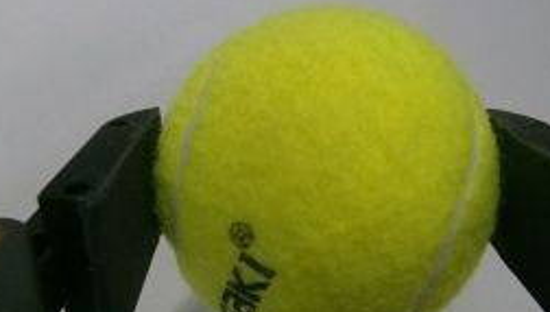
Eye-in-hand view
**Okay, the point at (x=459, y=121) versus the point at (x=116, y=53): which one's closer to the camera?**
The point at (x=459, y=121).

**closer to camera: the point at (x=53, y=245) or the point at (x=166, y=49)?**
The point at (x=53, y=245), I think.

**Roughly how far is the point at (x=77, y=173) from the point at (x=271, y=295) in the actual scene?**
They're about 38mm apart.

**Please give distance of the point at (x=53, y=245) from the point at (x=166, y=49).**
The distance is about 143mm.

**Let me know the depth of the point at (x=463, y=212).**
That's 67mm.

**What's the depth of the point at (x=77, y=173) in this frame?**
Its depth is about 78mm.

